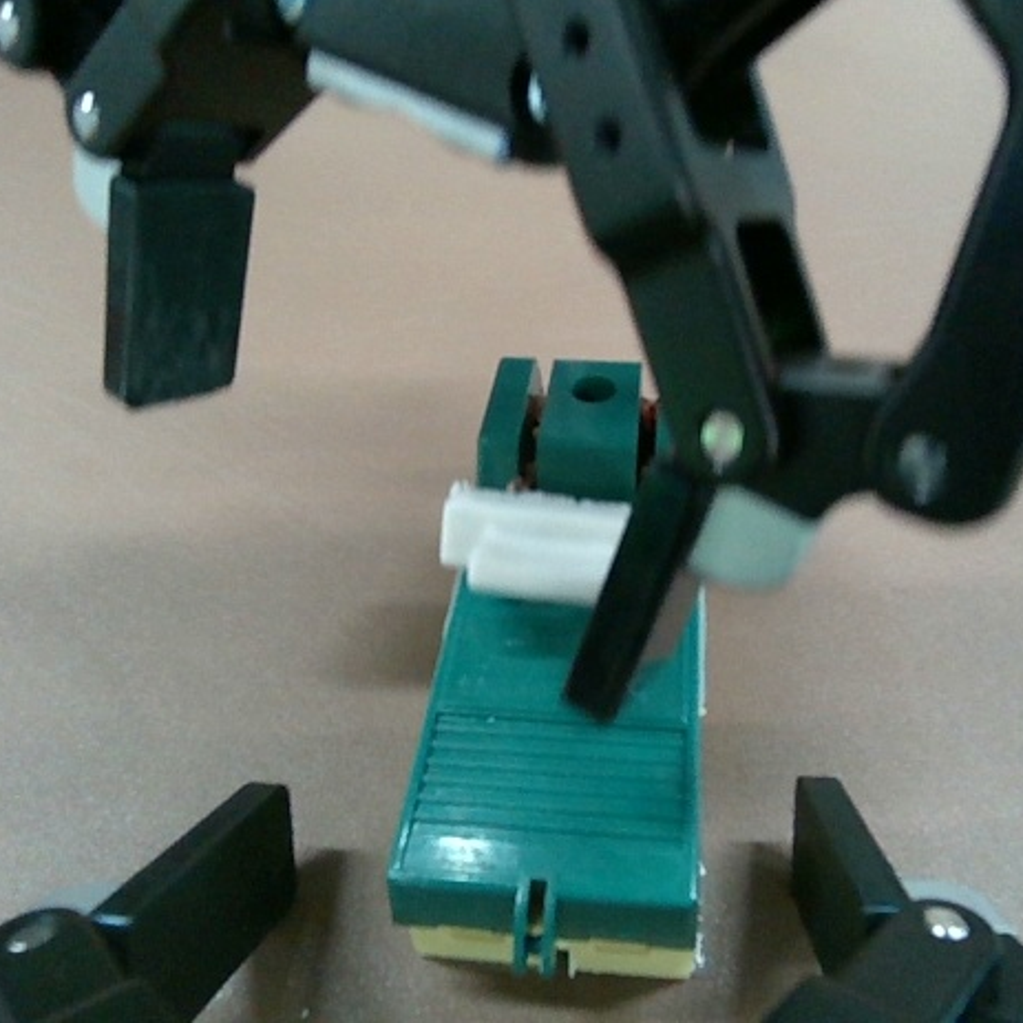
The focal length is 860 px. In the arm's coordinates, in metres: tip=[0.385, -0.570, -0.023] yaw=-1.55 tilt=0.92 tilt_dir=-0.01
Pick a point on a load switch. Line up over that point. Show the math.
Load switch: at (553, 783)
Where the gripper would land: (538, 826)
Offset right in the image ≈ 0.005 m
Offset up in the image ≈ -0.016 m (measured parallel to the ground, though from here the point appears above the landing spot)
Image right, in the arm's axes = (cos(yaw), sin(yaw)) = (cos(-1.55), sin(-1.55)) = (0.021, -1.000)
Image up, in the arm's axes = (-sin(yaw), cos(yaw)) = (1.000, 0.021)
Move = offset right × image right + offset up × image up = 0.005 × (0.021, -1.000) + (-0.016) × (1.000, 0.021) = (-0.016, -0.005) m
Goal = tip + move = (0.385, -0.570) + (-0.016, -0.005) = (0.369, -0.575) m
Length of the move = √((-0.016)² + (-0.005)²) = 0.017 m
Lined up before moving (within 0.02 m)? 0.017 < 0.02, so yes
